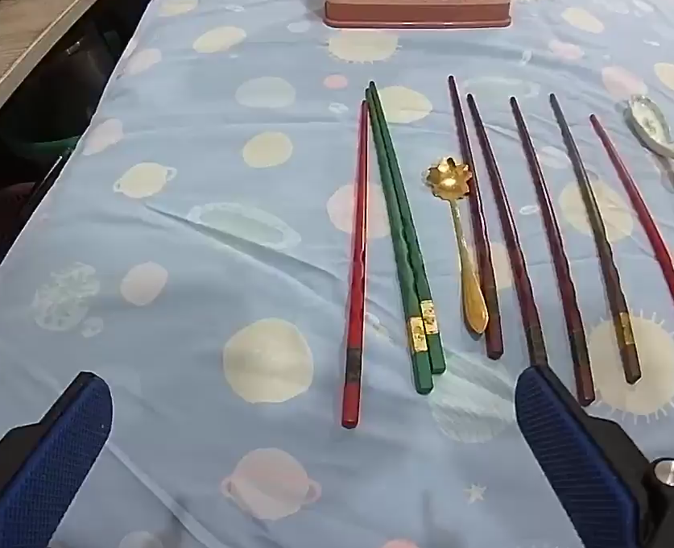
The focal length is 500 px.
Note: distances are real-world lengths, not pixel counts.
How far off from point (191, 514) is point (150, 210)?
19.2 cm

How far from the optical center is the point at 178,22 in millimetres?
454

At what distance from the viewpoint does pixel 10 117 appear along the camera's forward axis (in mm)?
592

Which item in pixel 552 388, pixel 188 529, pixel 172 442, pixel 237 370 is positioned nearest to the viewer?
pixel 552 388

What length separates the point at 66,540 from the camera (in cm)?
19.3

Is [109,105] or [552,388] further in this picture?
[109,105]

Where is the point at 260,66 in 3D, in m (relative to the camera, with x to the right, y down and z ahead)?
(-0.064, -0.176, 0.393)

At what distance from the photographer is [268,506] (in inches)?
8.04

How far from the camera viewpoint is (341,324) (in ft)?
0.839

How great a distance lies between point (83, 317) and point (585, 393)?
0.276 meters

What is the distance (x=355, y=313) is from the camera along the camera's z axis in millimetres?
257

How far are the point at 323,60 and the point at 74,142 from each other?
40.7 centimetres

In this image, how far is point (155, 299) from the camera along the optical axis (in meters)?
0.267

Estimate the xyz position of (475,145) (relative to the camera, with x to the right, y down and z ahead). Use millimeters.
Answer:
(97, -87, 327)

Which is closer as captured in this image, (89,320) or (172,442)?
(172,442)

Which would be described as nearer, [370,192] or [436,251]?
[436,251]

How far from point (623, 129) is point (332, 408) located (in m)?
0.306

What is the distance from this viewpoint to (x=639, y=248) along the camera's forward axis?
0.272 metres

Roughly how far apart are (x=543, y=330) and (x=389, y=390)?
3.49 inches

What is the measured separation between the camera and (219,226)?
0.295 meters

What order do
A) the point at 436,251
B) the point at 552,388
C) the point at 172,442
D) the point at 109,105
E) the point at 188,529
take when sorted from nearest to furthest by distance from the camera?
the point at 552,388
the point at 188,529
the point at 172,442
the point at 436,251
the point at 109,105

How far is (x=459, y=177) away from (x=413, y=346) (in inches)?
4.67

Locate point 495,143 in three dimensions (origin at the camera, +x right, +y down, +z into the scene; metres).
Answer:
(0.113, -0.089, 0.328)
